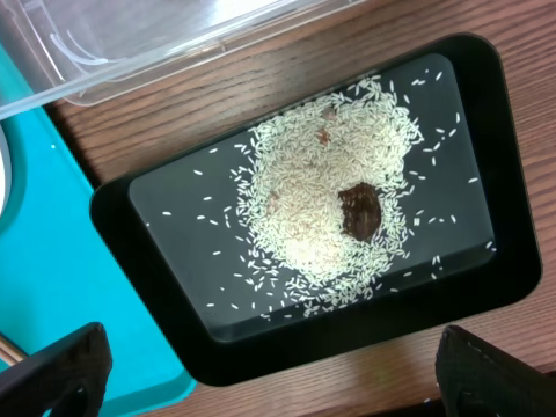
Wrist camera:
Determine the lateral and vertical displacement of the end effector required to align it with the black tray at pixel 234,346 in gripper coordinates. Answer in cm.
left 3.4 cm, then down 18.0 cm

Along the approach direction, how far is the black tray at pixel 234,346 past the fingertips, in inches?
7.1 in

